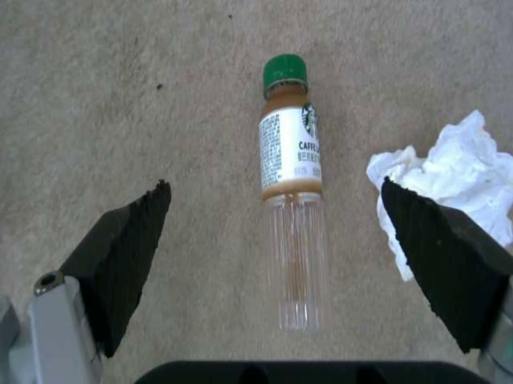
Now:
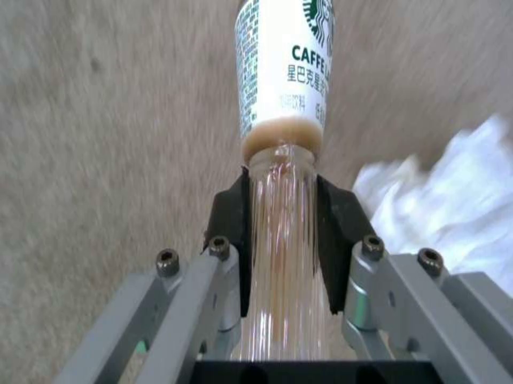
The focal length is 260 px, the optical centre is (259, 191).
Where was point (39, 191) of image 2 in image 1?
[124, 187]
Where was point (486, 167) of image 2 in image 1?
[469, 149]
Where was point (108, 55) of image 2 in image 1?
[169, 79]
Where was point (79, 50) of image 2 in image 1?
[147, 77]
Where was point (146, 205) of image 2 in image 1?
[204, 193]
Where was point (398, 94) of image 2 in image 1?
[401, 94]
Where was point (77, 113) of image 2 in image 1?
[149, 126]
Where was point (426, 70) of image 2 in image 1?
[424, 73]
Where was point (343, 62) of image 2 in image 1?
[355, 71]
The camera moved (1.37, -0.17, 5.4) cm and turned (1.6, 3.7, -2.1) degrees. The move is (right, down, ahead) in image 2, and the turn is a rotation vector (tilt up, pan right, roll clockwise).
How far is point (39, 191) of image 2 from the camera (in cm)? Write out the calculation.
In image 1: (124, 187)
Lens distortion: small
Corrected for the turn = (124, 187) rotated by (-1.6, -3.7, 2.1) degrees = (102, 189)
Parallax in x = 102 − 39 = 63 px
Pixels from centre = 102 − 259 = -157 px
Depth = (focal length × move right − pixels from centre × move ahead) ÷ parallax = (260 × 1.37 − (-157) × 5.4) ÷ 63 = (356.2 − (-847.8)) ÷ 63 = 1204 ÷ 63 = 19.1 cm
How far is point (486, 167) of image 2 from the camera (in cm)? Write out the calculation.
In image 1: (469, 149)
Lens distortion: small, but non-square pixels can throw off triangulation
Estimated depth ≈ 15.1 cm
